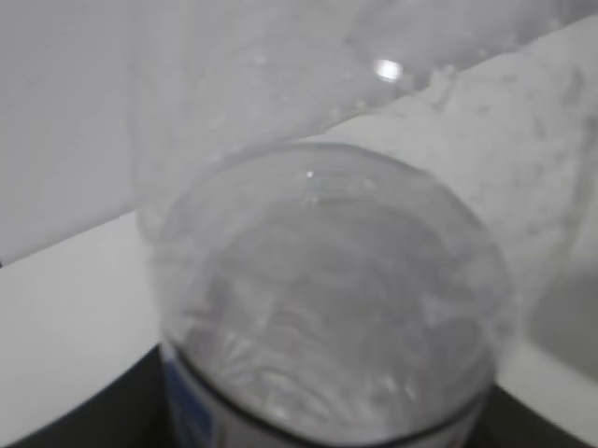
Report the depth value at the spot at column 25, row 169. I need it in centimetres. Just the number.
36.6
please estimate depth for the spot at column 1, row 133
I need it in centimetres. Just the number.
34.8
Do you think the spot at column 5, row 359 or the spot at column 88, row 147 is closer to the camera?
spot at column 5, row 359
What's the camera depth reading for the spot at column 72, row 117? I need it in centimetres. Just the number.
37.1
what depth is the spot at column 80, row 114 at
I need it in centimetres. Just the number.
37.4
What's the depth to the spot at column 88, row 161? I need it in centimetres. Just the number.
38.6
